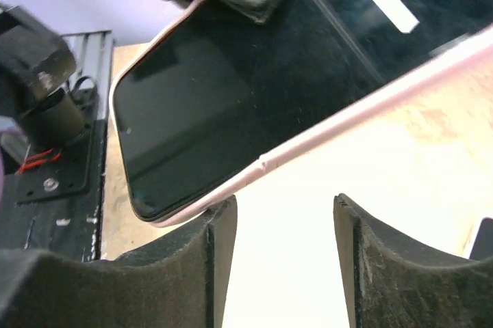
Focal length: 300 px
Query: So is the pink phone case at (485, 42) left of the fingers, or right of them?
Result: Right
